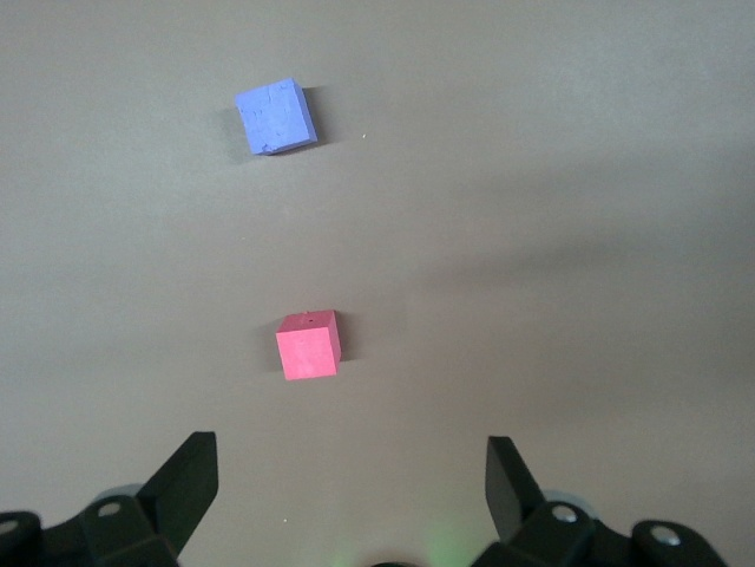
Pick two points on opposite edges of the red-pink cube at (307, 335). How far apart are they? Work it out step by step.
Real span ≈ 7.7 cm
Edges: (304, 313), (314, 376)
Apparent span = sqrt((314 - 304)^2 + (376 - 313)^2) = 64 px
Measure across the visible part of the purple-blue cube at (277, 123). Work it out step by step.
Real span ≈ 6.4 cm
Edges: (265, 85), (286, 150)
Apparent span = sqrt((286 - 265)^2 + (150 - 85)^2) = 68 px
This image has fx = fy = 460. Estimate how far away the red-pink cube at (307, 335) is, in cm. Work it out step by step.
Depth = focal length * real span / apparent span = 460 * 7.7 / 64 = 55.3 cm
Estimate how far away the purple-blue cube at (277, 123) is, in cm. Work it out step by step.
Depth = focal length * real span / apparent span = 460 * 6.4 / 68 = 43.3 cm
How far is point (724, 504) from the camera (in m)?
0.639
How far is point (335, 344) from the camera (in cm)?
54.1
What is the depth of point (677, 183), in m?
0.523
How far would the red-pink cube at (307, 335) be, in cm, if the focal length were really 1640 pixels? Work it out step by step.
Depth = focal length * real span / apparent span = 1640 * 7.7 / 64 = 197.3 cm
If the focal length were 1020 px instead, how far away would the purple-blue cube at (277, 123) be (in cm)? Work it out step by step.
Depth = focal length * real span / apparent span = 1020 * 6.4 / 68 = 96.0 cm
